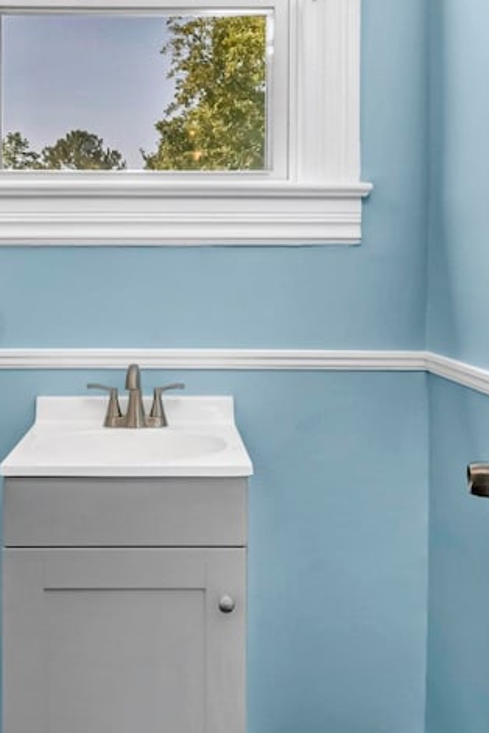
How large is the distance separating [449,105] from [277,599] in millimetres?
1187

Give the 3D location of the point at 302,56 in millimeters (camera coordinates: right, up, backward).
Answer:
(135, 714, -2346)

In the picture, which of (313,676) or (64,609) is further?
(313,676)

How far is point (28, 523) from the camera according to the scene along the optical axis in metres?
1.91

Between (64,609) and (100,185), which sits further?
(100,185)

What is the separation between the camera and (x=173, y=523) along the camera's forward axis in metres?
1.94

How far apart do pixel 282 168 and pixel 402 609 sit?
1066 millimetres

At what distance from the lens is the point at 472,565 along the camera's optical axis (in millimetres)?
2099

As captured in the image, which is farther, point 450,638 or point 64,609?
point 450,638

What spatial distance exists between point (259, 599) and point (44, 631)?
67cm

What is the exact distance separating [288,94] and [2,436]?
3.43 feet

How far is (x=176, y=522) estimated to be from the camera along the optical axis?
194 cm

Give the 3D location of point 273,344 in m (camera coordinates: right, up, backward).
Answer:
(0.07, 0.05, -2.41)

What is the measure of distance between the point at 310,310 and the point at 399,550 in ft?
1.95

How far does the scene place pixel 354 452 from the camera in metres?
2.45

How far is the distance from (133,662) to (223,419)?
25.1 inches

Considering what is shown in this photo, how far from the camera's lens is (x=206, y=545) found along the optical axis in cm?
195

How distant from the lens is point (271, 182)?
2.37 meters

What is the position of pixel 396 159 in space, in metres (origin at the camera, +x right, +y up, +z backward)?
(0.35, 0.48, -2.39)

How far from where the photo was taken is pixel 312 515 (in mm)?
2455

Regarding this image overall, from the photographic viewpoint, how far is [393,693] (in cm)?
250
